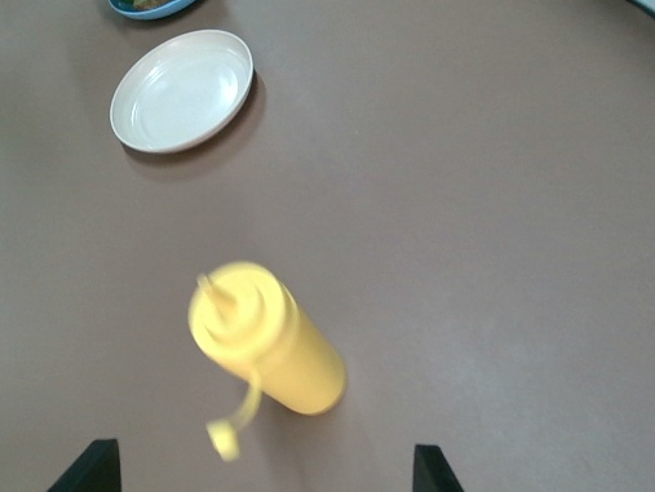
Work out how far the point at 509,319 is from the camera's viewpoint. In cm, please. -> ~41.5 centimetres
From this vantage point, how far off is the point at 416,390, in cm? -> ~40.7 centimetres
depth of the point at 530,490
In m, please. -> ~0.355 metres
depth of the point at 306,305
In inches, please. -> ~18.4 inches
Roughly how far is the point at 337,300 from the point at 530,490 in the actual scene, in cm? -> ~21.4 centimetres
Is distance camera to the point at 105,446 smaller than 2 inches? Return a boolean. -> False
